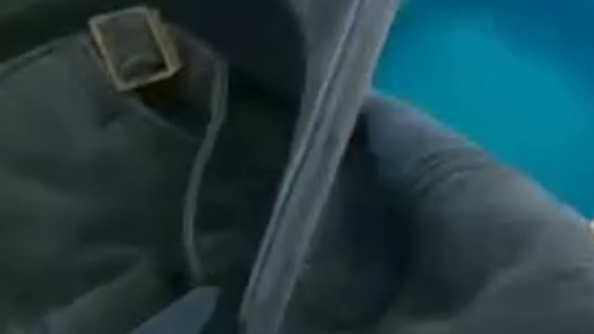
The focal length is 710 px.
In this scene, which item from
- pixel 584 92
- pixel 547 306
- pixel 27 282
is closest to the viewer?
pixel 547 306

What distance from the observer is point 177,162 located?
0.575 feet

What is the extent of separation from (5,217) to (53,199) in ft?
0.045

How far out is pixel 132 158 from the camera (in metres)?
0.179

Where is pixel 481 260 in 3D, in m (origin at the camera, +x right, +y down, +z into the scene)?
(0.025, 0.013, 0.096)

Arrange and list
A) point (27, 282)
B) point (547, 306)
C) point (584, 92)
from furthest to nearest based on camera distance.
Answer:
point (584, 92) → point (27, 282) → point (547, 306)

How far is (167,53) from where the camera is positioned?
0.184 m

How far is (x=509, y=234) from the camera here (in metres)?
0.096

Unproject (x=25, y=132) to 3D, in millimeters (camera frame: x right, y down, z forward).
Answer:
(-70, -9, 186)

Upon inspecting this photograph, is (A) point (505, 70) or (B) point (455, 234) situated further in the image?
(A) point (505, 70)

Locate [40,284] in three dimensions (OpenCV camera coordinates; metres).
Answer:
(-0.065, 0.030, 0.182)

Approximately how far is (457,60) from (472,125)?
1.83 inches

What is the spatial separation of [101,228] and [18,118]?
0.036 meters

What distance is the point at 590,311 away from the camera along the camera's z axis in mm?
82

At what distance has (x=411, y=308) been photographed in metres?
0.104

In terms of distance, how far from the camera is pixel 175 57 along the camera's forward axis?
18.4 cm

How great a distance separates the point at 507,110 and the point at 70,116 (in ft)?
0.904

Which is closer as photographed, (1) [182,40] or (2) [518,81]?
(1) [182,40]

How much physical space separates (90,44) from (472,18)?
0.298 metres

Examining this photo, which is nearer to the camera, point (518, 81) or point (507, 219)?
point (507, 219)

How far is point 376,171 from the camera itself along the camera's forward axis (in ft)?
0.383

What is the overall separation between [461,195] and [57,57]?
124mm

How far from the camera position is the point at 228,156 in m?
0.167
